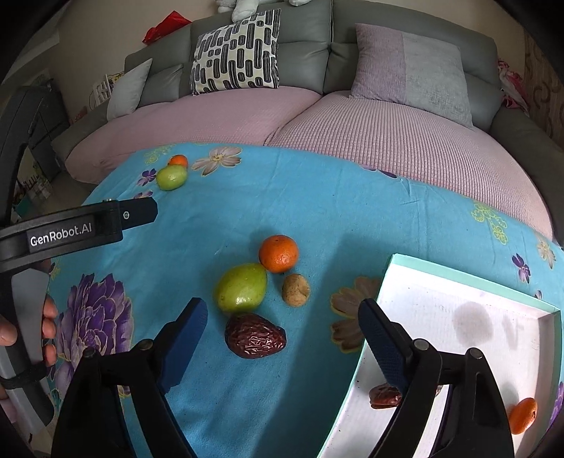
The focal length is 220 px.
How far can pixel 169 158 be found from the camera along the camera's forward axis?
34.9 centimetres

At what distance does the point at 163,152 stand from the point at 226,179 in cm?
20.6

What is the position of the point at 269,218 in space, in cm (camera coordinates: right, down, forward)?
(-1.2, -2.6, 23.6)

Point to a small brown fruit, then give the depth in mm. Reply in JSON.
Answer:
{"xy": [295, 290], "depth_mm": 165}

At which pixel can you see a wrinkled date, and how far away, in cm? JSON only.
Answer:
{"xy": [255, 335], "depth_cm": 13.8}

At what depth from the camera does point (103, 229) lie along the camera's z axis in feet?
0.236

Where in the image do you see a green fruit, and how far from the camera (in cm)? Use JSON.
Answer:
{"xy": [241, 288], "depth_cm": 15.9}

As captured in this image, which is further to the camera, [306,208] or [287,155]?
[287,155]

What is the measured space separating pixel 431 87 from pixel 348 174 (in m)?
0.507

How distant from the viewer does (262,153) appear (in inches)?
12.42

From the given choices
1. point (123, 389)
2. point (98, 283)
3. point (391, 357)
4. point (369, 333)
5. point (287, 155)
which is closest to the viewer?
point (391, 357)

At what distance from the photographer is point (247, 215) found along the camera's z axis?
242 mm

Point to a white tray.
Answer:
(469, 282)

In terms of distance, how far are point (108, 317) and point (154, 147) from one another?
39.4 cm

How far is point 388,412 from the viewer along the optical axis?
10.7cm

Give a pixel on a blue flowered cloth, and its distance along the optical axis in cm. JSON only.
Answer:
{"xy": [317, 197], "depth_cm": 24.8}

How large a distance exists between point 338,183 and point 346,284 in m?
0.136

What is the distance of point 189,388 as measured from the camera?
13.3 cm

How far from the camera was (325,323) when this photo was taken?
0.164 metres

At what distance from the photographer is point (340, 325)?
0.161 m

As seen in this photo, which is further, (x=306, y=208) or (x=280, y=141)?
(x=280, y=141)

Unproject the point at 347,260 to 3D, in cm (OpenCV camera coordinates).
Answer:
(6.3, 1.7, 19.7)
